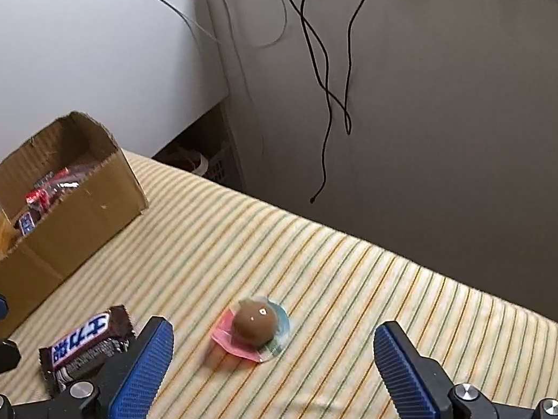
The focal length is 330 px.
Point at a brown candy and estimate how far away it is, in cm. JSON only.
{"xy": [255, 321], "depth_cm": 18.0}
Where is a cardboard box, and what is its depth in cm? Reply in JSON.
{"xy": [94, 212], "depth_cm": 22.6}
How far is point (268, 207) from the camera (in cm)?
25.2
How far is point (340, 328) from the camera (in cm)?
18.5
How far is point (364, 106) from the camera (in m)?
0.470
